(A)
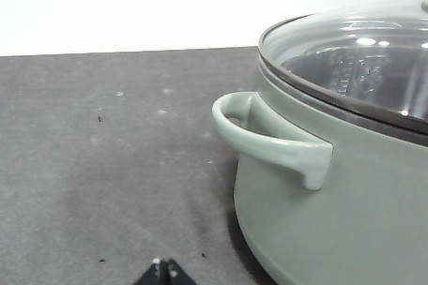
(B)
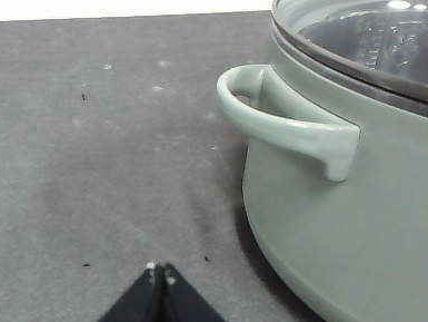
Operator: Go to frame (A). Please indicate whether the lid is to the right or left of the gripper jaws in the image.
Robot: right
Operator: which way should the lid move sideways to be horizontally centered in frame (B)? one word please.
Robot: left
